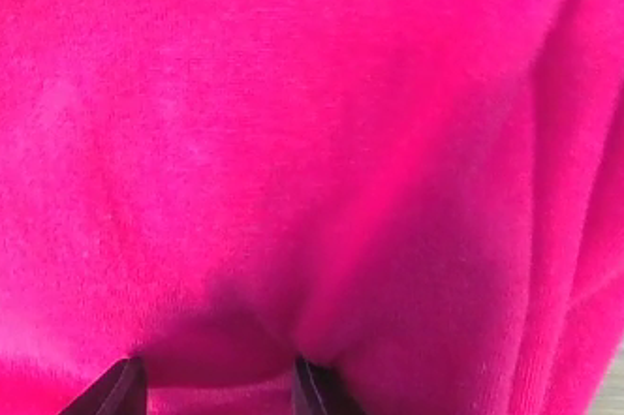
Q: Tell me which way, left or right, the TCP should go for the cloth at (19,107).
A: Confirmed: left.
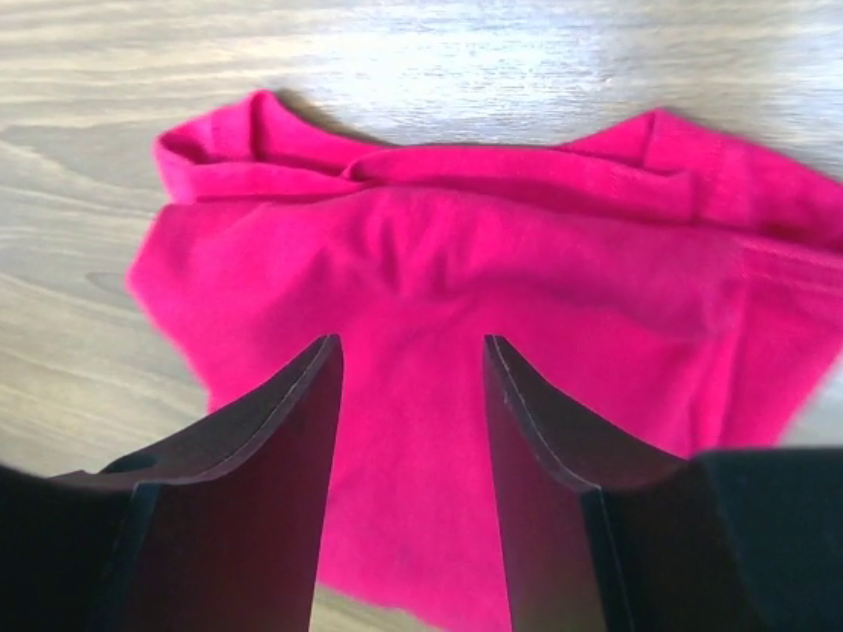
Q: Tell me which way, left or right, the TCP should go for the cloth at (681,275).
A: Confirmed: right.
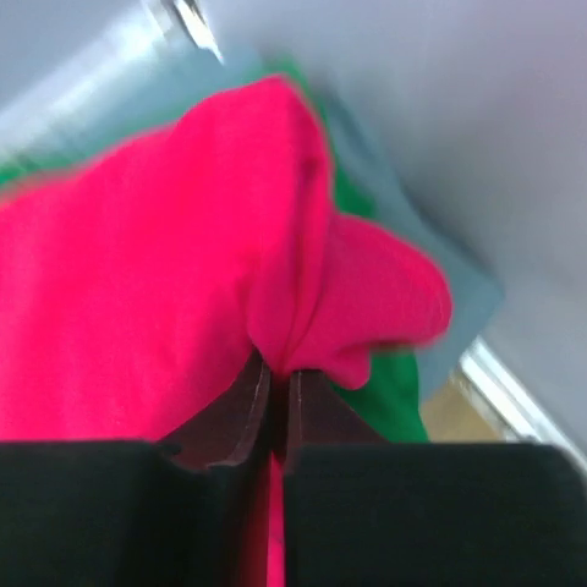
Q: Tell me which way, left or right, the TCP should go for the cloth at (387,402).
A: Confirmed: right.
